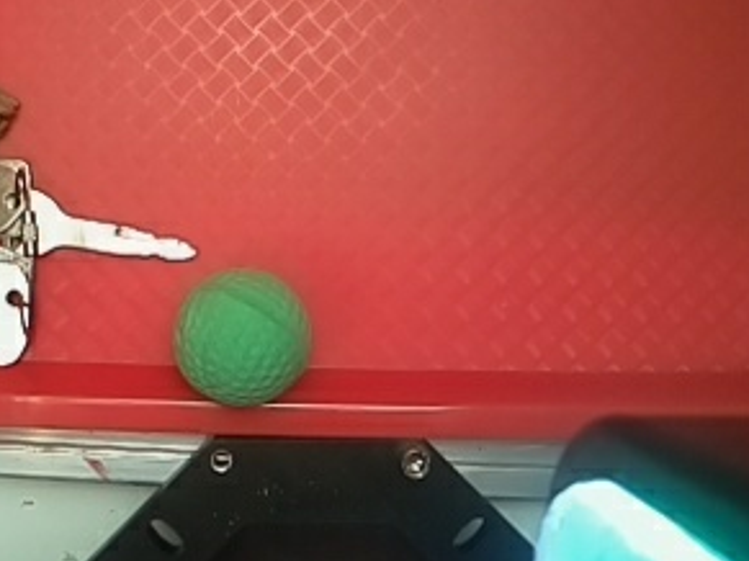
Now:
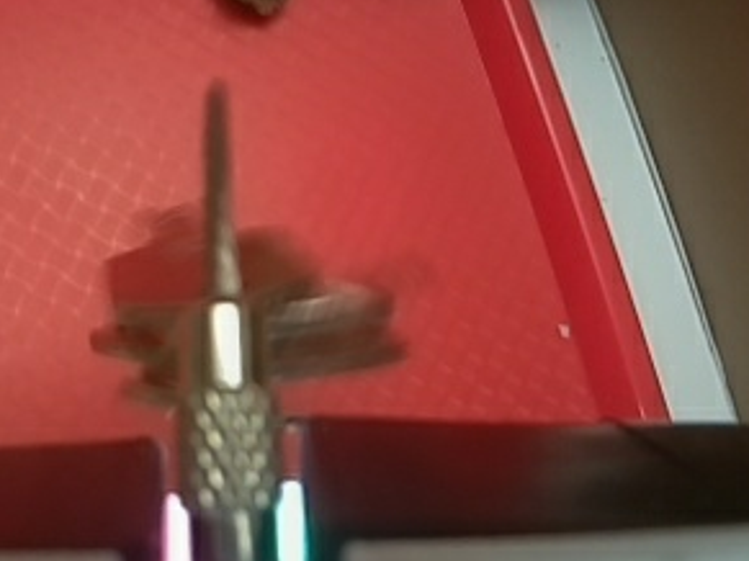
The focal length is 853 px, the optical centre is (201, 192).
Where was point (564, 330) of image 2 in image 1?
out of view
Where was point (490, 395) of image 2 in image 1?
[725, 167]
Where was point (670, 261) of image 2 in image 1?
out of view
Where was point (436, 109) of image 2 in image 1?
out of view
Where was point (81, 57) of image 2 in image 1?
out of view
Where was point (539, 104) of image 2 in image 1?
out of view
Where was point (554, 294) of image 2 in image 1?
out of view
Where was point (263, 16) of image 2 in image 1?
out of view
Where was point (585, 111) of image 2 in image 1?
out of view
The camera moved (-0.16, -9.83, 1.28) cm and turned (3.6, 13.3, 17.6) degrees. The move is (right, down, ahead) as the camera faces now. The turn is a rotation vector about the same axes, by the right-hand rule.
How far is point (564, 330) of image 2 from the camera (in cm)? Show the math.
Match in image 1: out of view, so can't triangulate
Depth by eye ≈ 28.9 cm
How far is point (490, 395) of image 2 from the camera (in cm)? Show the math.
Match in image 1: (725, 167)
Lens distortion: too large to triangulate
Depth by eye ≈ 28.1 cm
